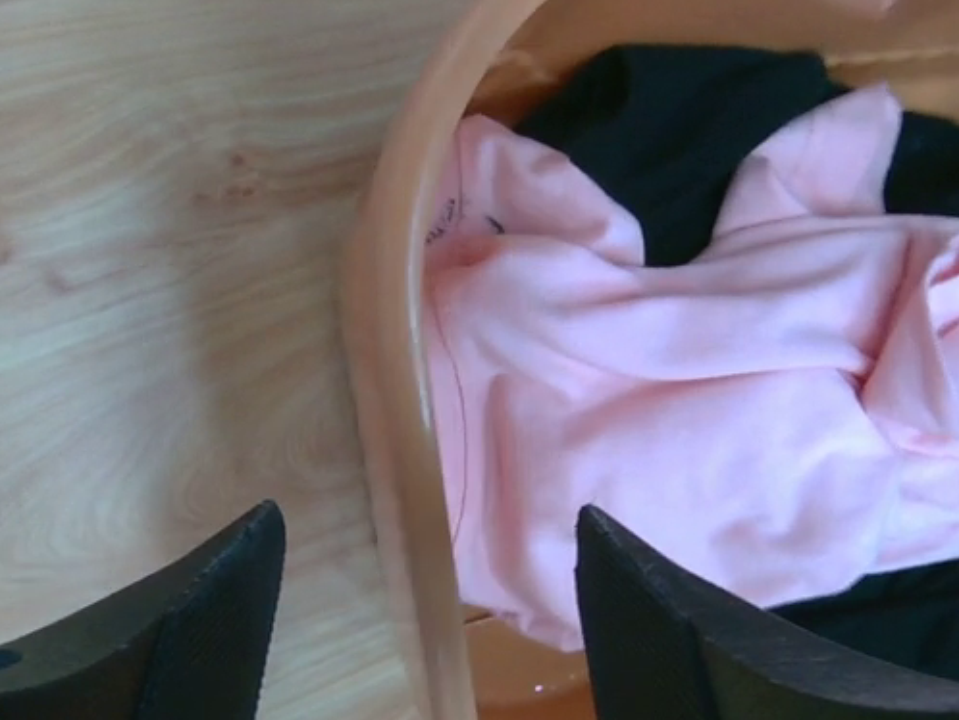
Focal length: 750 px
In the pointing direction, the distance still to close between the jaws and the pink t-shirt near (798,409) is 0.068 metres.
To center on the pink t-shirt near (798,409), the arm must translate right.
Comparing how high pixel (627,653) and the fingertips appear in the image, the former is lower.
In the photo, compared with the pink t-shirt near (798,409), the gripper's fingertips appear lower.
